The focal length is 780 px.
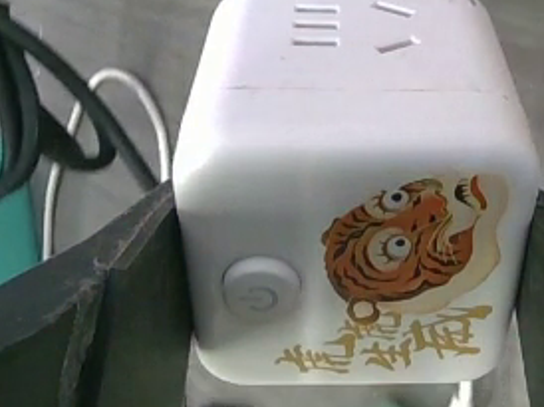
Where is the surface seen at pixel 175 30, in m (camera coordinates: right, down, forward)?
(-0.040, -0.072, 0.327)

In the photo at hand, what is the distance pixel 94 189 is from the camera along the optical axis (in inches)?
15.26

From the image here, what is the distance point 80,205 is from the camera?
399 mm

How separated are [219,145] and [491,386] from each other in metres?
0.149

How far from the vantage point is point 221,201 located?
12.0cm

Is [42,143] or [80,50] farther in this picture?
[80,50]

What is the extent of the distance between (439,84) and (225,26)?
0.042m

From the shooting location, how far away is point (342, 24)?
0.446 ft

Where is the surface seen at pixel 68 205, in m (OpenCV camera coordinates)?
(-0.101, 0.000, 0.409)

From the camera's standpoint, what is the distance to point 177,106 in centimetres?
33.2

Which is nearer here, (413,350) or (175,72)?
(413,350)

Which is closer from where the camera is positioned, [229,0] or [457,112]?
[457,112]

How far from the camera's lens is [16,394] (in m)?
0.068

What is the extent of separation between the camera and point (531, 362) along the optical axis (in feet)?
0.385

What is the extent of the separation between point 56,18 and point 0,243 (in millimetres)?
118

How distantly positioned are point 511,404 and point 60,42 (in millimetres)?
283

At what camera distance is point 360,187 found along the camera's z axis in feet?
0.381

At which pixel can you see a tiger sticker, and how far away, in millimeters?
(404, 263), 126 millimeters
